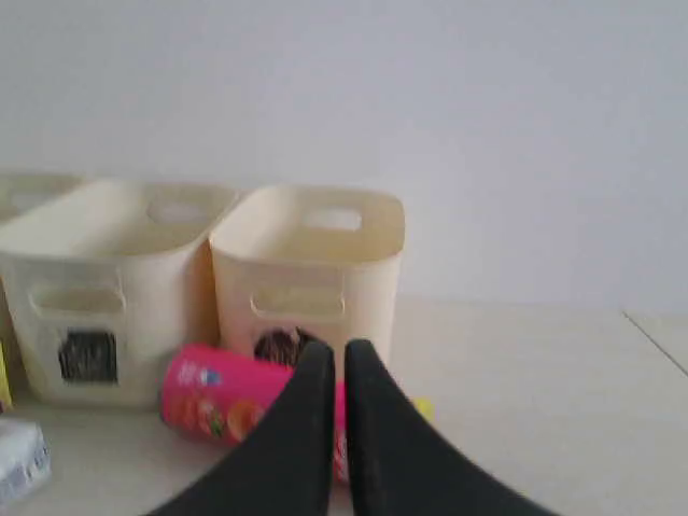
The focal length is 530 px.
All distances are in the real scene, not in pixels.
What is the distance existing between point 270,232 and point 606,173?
1.341ft

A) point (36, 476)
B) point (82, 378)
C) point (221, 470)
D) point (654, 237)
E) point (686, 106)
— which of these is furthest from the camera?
point (654, 237)

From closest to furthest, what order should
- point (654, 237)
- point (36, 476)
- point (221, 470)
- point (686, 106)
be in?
point (221, 470)
point (36, 476)
point (686, 106)
point (654, 237)

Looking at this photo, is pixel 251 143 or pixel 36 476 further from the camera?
pixel 251 143

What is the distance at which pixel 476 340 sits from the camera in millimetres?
627

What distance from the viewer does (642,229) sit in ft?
2.171

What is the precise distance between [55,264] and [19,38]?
13.42 inches

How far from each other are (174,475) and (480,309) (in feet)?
1.415

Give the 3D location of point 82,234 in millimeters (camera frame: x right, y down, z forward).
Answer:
(-290, -27, 592)

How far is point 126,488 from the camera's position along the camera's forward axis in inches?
15.98

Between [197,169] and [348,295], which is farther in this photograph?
[197,169]

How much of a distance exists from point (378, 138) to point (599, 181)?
0.270 m

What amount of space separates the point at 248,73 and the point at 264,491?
0.598 meters

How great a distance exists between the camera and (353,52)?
1.935ft

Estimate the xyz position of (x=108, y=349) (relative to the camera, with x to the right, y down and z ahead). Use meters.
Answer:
(-0.202, 0.078, 0.463)

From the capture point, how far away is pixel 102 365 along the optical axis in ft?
1.541

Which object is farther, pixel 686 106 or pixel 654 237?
pixel 654 237

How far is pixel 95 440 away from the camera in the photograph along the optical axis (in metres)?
0.452

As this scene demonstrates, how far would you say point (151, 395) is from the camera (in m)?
0.485

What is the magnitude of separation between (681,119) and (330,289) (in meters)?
0.472

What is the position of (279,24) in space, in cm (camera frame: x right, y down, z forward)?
(-7.2, -25.9, 58.1)

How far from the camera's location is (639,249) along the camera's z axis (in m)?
0.671

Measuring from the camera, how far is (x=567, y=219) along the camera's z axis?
2.162 feet
